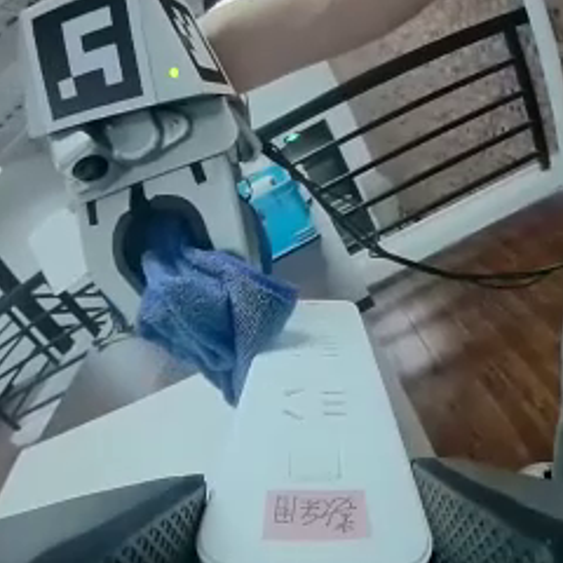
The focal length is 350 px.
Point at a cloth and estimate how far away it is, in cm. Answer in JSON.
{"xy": [209, 310], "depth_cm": 15.3}
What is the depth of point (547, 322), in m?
1.103
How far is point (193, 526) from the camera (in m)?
0.087
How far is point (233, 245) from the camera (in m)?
0.177
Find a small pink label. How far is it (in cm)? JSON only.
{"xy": [299, 514], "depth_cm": 8.8}
